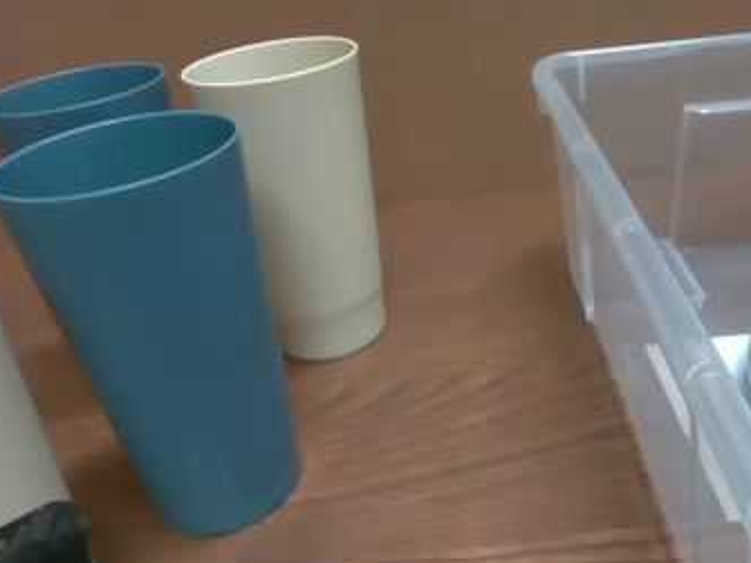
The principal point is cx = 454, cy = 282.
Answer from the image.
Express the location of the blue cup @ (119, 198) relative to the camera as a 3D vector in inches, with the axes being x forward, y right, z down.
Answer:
(9.1, -4.2, -1.1)
